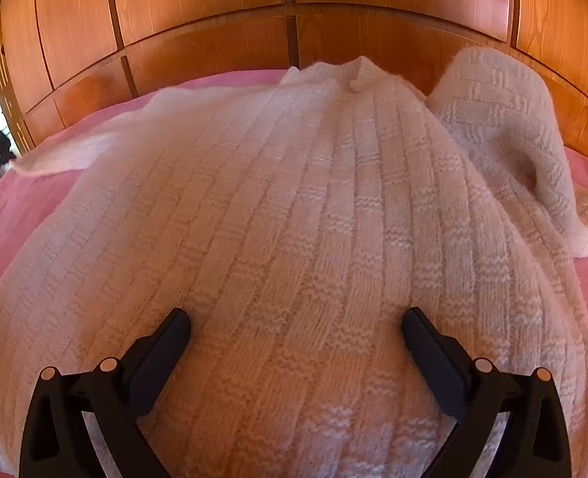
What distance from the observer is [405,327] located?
9.4 centimetres

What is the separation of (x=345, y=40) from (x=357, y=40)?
20mm

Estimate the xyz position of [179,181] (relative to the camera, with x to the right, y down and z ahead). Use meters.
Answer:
(-0.074, -0.037, 0.151)

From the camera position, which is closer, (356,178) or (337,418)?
(337,418)

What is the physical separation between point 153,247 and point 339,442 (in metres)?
0.129

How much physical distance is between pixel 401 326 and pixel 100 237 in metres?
0.177

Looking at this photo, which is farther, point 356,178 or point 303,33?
point 303,33

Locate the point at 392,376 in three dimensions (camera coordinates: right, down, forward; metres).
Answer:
(0.038, 0.054, 0.084)

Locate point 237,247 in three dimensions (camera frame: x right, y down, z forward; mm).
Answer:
(-27, 4, 123)

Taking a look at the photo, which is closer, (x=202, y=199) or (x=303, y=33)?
(x=202, y=199)

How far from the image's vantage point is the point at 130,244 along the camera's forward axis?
0.129 metres

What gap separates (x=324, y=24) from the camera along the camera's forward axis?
0.322m

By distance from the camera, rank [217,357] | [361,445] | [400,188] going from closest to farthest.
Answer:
[361,445], [217,357], [400,188]

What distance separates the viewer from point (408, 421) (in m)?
0.069

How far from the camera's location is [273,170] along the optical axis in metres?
0.154

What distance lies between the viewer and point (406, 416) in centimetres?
7.1

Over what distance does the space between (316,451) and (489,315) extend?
8.8 centimetres

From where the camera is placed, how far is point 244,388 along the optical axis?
0.277 feet

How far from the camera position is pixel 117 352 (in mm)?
89

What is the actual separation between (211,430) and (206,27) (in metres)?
0.564

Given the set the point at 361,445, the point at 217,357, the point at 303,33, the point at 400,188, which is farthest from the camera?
the point at 303,33

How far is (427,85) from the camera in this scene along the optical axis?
0.360 metres

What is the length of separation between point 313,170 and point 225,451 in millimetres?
151
